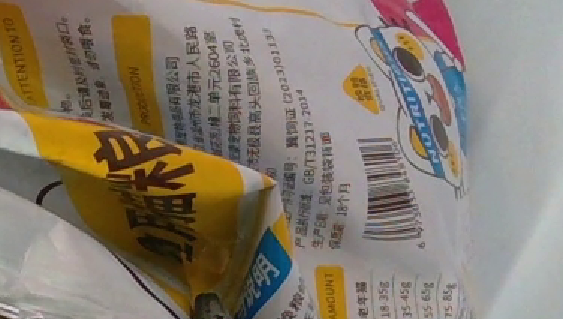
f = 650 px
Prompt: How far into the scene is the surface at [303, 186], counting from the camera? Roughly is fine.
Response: I'd estimate 0.18 m.

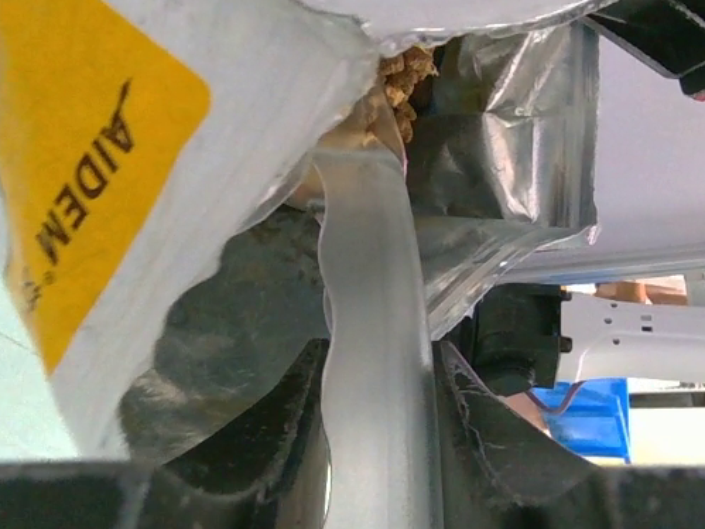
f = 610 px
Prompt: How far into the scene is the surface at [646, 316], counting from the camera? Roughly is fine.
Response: I'd estimate 0.47 m.

